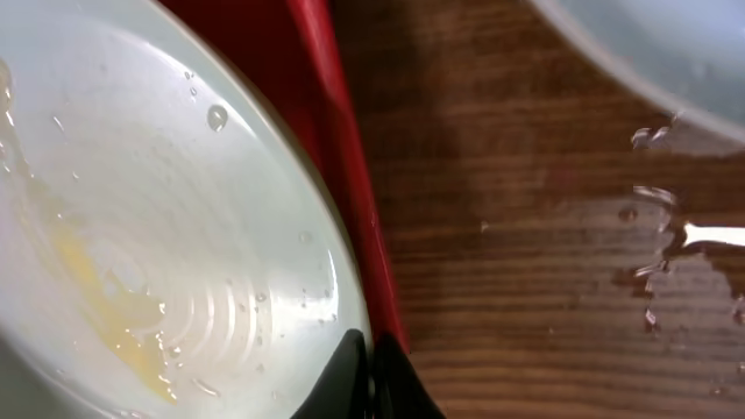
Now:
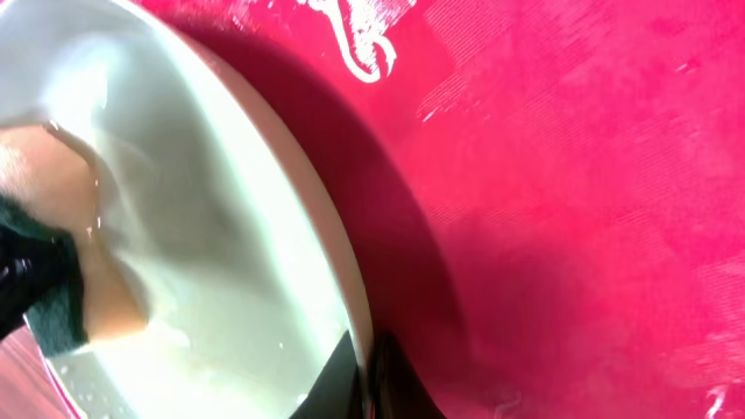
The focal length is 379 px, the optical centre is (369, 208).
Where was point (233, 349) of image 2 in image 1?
out of view
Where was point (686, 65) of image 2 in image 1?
out of view
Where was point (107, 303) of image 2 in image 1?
out of view
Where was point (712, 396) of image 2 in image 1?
out of view
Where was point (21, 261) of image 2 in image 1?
out of view
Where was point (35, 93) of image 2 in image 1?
out of view
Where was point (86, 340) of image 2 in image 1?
out of view
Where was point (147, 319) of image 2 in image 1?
out of view
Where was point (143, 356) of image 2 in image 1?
out of view
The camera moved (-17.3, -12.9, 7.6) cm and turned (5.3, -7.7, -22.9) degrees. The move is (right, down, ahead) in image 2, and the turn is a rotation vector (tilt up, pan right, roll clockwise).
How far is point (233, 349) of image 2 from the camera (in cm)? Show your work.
Same point in image 1: out of view, so can't triangulate
Depth by eye: about 12.7 cm
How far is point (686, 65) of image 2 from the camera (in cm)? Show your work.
Same point in image 1: out of view, so can't triangulate
Depth by eye: about 5.5 cm
